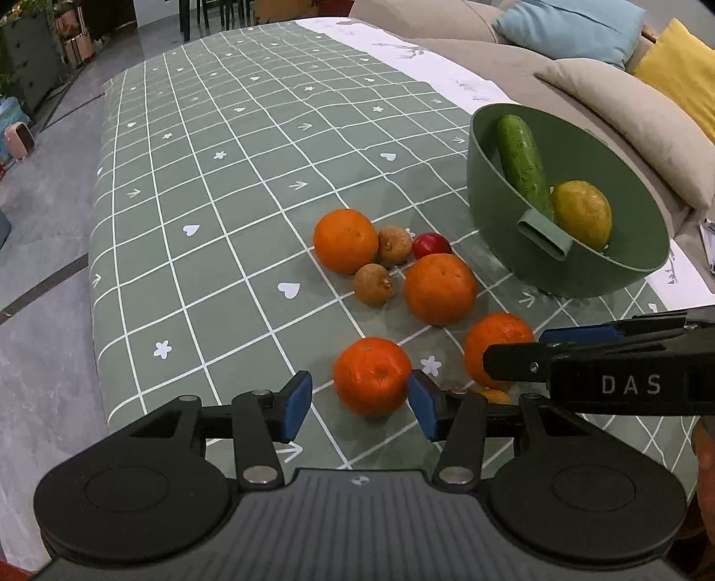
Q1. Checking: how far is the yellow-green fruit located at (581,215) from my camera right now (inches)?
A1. Its depth is about 8.9 inches.

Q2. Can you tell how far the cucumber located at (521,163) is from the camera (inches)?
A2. Its depth is about 9.0 inches.

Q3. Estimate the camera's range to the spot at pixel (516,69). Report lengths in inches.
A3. That's 20.8 inches.

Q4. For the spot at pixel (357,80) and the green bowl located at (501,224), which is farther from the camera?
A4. The spot at pixel (357,80) is the farther one.

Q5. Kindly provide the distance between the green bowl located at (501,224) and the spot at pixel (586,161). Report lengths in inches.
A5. Somewhere around 6.7 inches.

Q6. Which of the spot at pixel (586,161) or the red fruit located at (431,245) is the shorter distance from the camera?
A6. That would be the red fruit located at (431,245).

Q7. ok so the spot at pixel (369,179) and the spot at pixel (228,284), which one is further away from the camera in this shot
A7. My answer is the spot at pixel (369,179).

